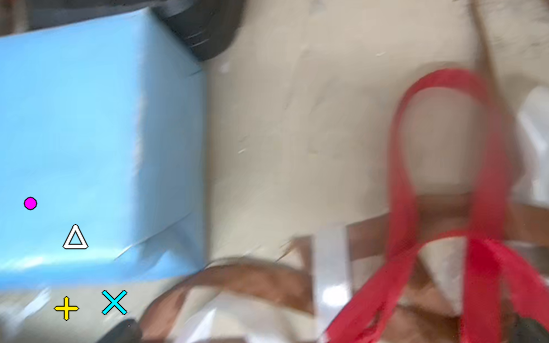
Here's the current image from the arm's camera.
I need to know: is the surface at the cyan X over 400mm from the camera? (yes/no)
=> no
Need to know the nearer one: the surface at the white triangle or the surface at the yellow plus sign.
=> surface at the white triangle
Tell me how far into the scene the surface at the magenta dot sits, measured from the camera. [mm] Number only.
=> 209
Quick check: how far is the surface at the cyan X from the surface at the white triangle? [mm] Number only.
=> 89
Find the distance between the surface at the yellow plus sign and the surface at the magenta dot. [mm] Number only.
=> 99
